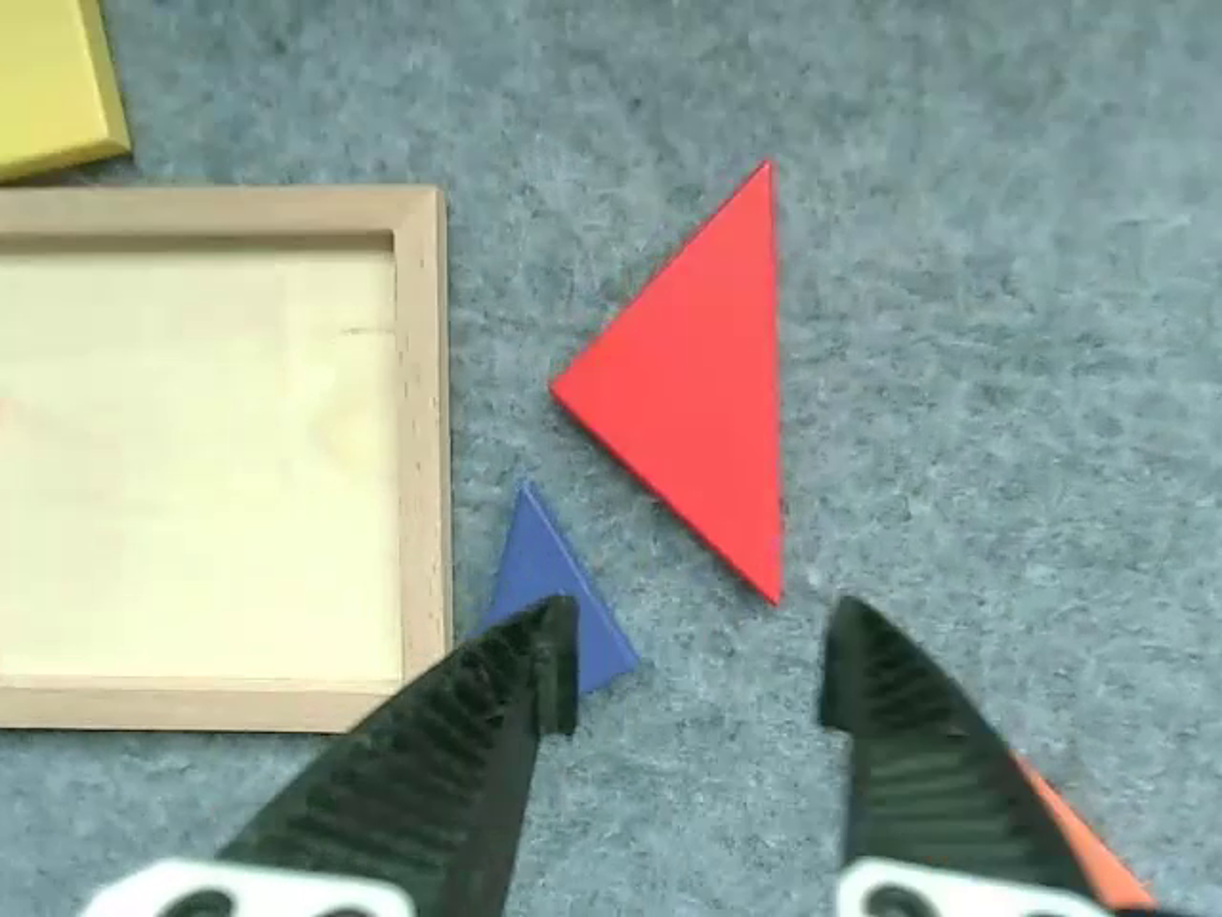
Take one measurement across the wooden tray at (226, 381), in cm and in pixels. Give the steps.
Actual size ≈ 12.0 cm
Opposite edges: (225, 188), (225, 728)
Apparent size = 728 - 188 = 540 px
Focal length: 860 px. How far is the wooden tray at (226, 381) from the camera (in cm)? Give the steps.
Distance from the camera = focal length × actual size / apparent size = 860 × 12.0 / 540 = 19.1 cm
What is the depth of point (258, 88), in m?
0.20
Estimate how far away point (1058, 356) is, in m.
0.19
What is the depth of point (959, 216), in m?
0.19
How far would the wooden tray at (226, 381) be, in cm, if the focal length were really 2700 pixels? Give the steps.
Distance from the camera = focal length × actual size / apparent size = 2700 × 12.0 / 540 = 60.0 cm
